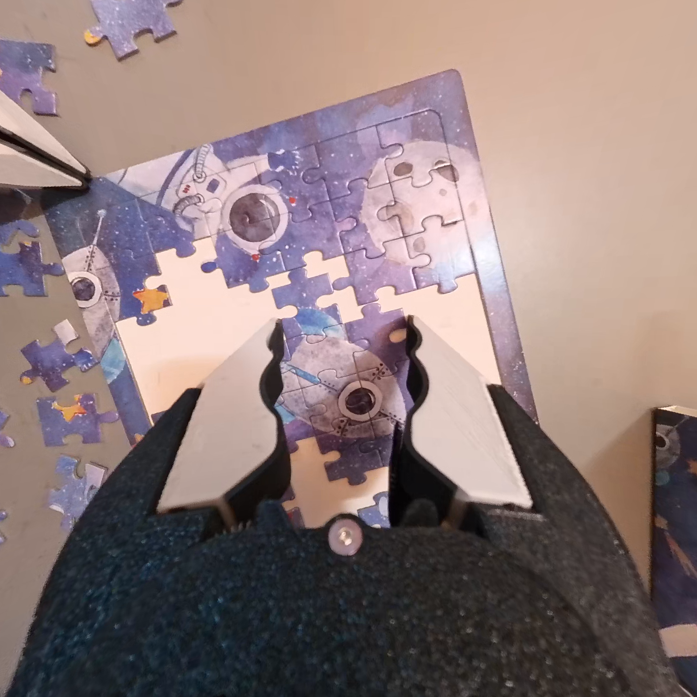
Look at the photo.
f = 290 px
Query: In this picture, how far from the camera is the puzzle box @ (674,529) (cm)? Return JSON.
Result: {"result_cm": 15.3}
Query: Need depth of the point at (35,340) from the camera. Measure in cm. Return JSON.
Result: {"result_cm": 15.5}
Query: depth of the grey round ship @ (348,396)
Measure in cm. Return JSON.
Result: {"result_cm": 15.8}
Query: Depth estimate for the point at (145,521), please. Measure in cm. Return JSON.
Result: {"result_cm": 5.7}
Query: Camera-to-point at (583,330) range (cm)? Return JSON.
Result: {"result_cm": 15.4}
